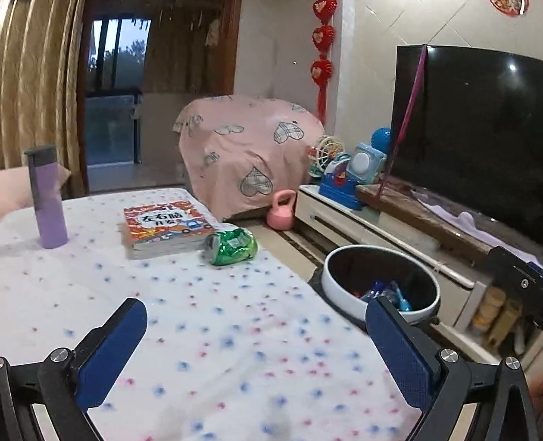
Tell me the distance between the surface at <316, 52> and the surface at <73, 164>.
About 2.17 metres, straight-line.
Which is nearest the camera out of the surface at <268, 50> and the surface at <316, 5>?
Closer: the surface at <316, 5>
Estimate how far from the lens the surface at <369, 174> is.
Around 1.35 metres.
Camera-to-surface at <166, 139> range?
Looks like 3.32 metres.
Which is farther away in this picture, the surface at <73, 164> or the surface at <446, 121>?
The surface at <73, 164> sits farther back.
Please estimate how far the surface at <166, 139> lies from the surface at <268, 50>.
roughly 1.89 metres
Quick check: how far is the surface at <369, 174> from the surface at <446, 121>?
About 0.52 metres, straight-line.
